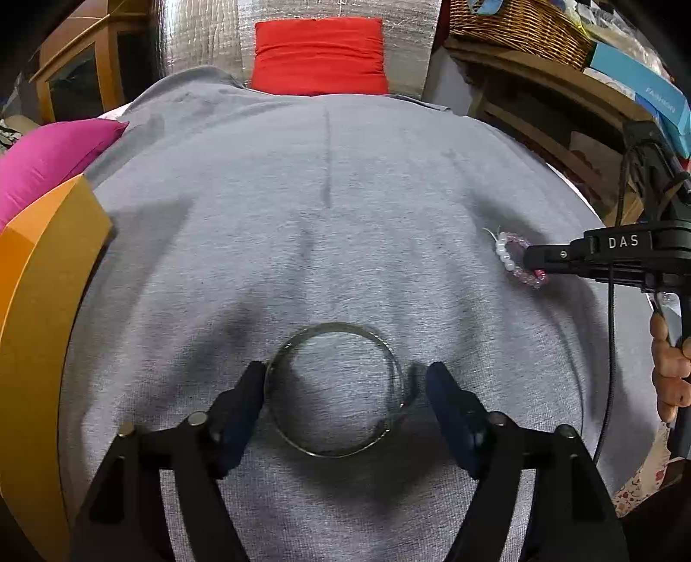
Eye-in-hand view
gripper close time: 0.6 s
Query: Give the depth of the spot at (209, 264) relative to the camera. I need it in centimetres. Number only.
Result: 15.4
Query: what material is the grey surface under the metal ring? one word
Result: fabric
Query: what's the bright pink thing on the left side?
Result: a pink cushion
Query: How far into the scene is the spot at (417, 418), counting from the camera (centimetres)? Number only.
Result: 10.8
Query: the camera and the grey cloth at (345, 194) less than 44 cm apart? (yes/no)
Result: Yes.
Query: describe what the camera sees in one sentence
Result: A thin metal ring lies on a grey cloth between two black gripper fingers, while a hand-held black tool on the right holds a beaded loop, with cushions and a yellow box around the edges.
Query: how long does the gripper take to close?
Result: 0.6 s
